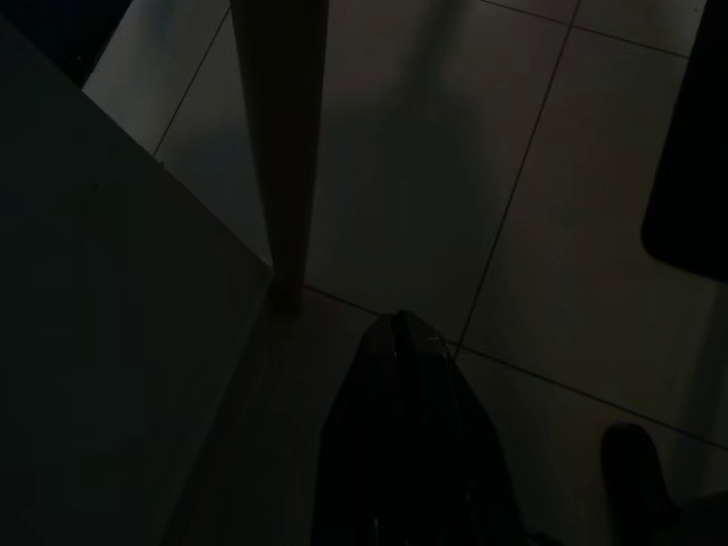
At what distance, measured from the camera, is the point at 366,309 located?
70.6cm

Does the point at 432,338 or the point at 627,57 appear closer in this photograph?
the point at 432,338

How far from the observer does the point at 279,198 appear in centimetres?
38.6

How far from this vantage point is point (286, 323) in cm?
70.1

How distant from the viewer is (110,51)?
849 mm

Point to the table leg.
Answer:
[282, 135]

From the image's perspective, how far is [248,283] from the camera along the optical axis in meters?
0.565

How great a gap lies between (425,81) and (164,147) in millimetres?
482

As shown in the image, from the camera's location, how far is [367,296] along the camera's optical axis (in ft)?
2.333

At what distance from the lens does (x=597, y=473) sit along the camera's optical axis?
2.077ft

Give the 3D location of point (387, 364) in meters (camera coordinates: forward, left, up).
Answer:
(0.084, -0.004, -0.016)

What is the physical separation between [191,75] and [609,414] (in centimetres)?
89.4

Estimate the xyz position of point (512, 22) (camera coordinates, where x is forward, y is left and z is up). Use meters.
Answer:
(0.835, -0.277, 0.473)

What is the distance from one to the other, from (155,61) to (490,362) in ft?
2.618

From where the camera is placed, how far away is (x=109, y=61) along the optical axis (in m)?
0.844

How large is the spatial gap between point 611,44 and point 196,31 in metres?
0.769

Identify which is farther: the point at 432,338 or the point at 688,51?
the point at 688,51
